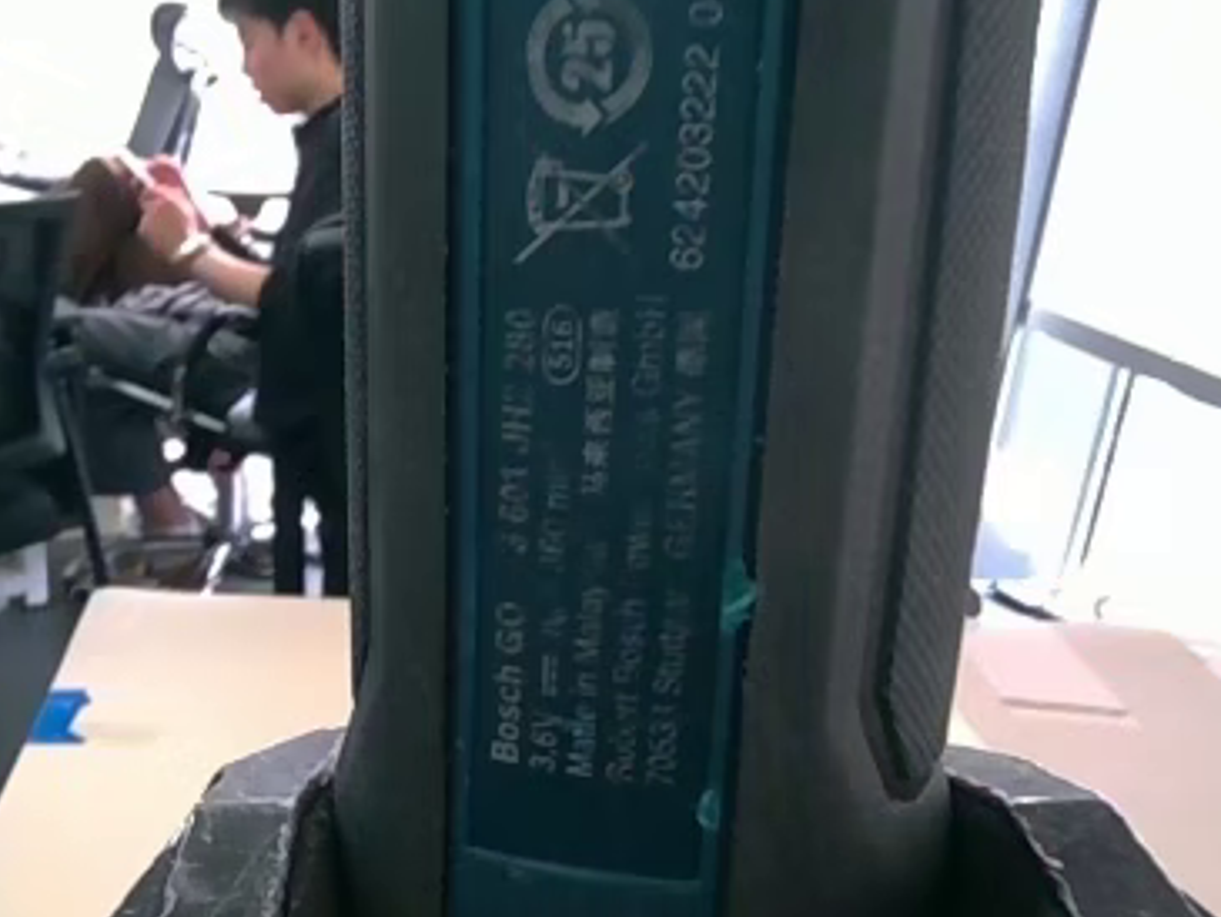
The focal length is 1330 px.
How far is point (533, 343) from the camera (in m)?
0.062
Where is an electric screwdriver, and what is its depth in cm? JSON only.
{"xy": [687, 85], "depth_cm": 5.8}
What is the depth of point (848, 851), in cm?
7.0
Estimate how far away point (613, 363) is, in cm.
6.1
